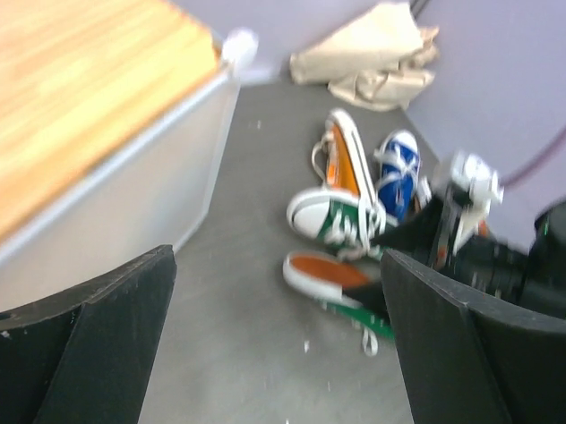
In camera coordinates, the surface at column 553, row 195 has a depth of 69.8 cm.
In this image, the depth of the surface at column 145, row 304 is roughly 11.6 cm.
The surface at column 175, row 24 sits 28.7 cm from the camera.
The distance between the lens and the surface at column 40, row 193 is 18.9 cm.
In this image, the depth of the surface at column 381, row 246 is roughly 44.2 cm.
